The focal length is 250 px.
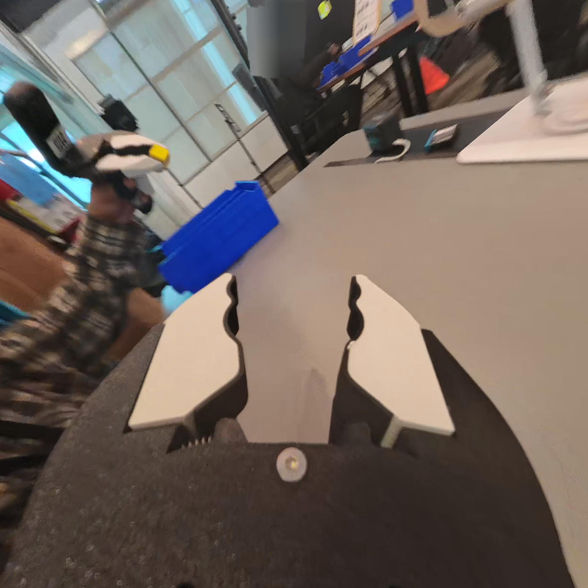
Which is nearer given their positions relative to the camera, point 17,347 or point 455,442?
point 455,442

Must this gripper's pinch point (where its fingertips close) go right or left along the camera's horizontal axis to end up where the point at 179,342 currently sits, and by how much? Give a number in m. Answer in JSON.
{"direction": "left", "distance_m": 0.038}

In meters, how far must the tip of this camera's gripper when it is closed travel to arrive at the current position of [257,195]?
0.443

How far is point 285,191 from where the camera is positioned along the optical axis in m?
0.730

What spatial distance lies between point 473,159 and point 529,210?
0.459 feet

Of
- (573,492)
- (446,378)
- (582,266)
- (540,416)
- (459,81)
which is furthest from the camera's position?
(459,81)

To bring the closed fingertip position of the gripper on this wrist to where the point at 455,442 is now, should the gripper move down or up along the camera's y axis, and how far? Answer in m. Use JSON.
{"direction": "down", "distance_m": 0.044}

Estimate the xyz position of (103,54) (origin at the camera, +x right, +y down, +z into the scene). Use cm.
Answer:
(-277.6, -348.8, 358.6)

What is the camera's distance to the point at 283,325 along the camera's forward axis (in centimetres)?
32.9

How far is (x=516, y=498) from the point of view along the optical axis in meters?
0.048

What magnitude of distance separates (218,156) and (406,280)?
527.8cm

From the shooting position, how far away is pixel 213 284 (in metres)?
0.113

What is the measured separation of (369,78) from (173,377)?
21.669 feet

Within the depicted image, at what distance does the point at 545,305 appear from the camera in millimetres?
181

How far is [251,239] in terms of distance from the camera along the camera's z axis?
0.571 m

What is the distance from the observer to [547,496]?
125mm

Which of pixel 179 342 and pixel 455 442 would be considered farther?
pixel 179 342

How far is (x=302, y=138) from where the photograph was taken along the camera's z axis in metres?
2.324

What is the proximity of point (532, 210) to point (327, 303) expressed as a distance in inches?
8.73

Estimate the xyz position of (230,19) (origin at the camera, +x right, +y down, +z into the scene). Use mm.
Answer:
(-256, -1103, 992)

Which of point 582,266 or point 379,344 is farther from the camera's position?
point 582,266

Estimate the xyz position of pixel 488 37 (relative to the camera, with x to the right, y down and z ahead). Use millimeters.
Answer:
(1361, -1794, 1728)

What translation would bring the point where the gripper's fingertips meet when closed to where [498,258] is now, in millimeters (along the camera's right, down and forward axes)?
(186, -23, 81)

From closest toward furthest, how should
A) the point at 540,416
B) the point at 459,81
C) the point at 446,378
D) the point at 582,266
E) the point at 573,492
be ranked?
the point at 446,378, the point at 573,492, the point at 540,416, the point at 582,266, the point at 459,81

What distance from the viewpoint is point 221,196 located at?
0.691m

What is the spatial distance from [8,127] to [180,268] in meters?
5.012

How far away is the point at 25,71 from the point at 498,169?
422.7 cm
